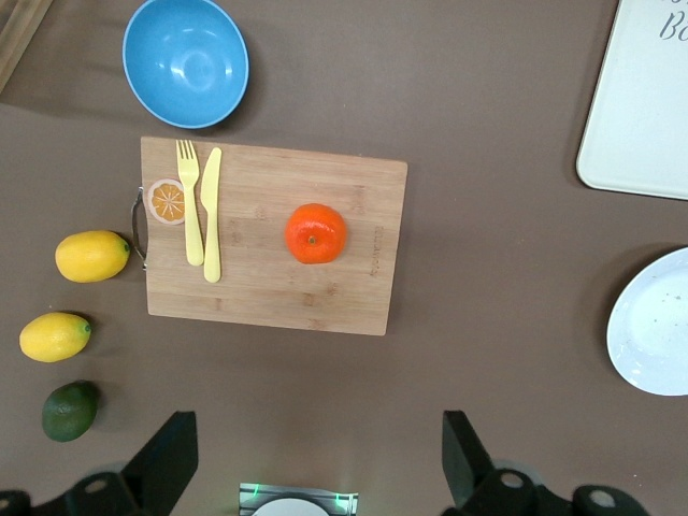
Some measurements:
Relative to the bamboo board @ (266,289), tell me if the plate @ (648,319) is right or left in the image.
right
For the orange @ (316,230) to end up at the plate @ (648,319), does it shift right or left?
right
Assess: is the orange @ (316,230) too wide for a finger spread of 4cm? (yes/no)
yes
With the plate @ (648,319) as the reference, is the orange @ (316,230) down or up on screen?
up
